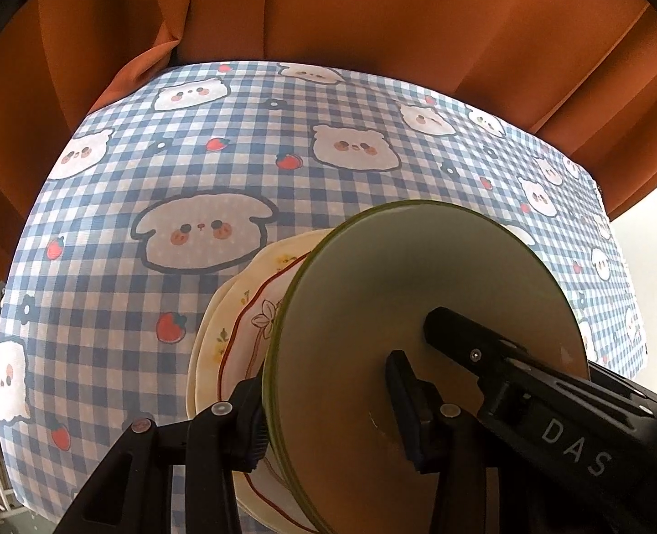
**Question:** closest to cam between point 409,190 and point 121,209? Reply in plain English.
**Answer:** Point 121,209 is closest.

**Question:** From where this photo was taken, how far away is point 106,305? Roughly is fine. Reply in plain English.
**Answer:** Point 106,305 sits about 16cm away.

**Question:** I need the actual distance from point 353,256 to point 106,305, not the on-screen one. Roughly is fine. Reply in plain English.
**Answer:** About 19cm apart.

**Question:** Point 353,256 — depth? Roughly is fine. Reply in plain English.
**Answer:** It's 10cm away.

**Question:** How far off is point 503,123 from whoever took this picture? Roughly is fine. Reply in plain English.
**Answer:** 44cm or so.

**Question:** Estimate the depth separation of point 131,166 relative to point 178,373. Roughly is fine. Reply in plain English.
**Answer:** Looks like 6cm.

**Question:** Work out how far point 409,190 is from point 131,166. Roughly is fine. Reply in plain English.
**Answer:** About 29cm, straight-line.

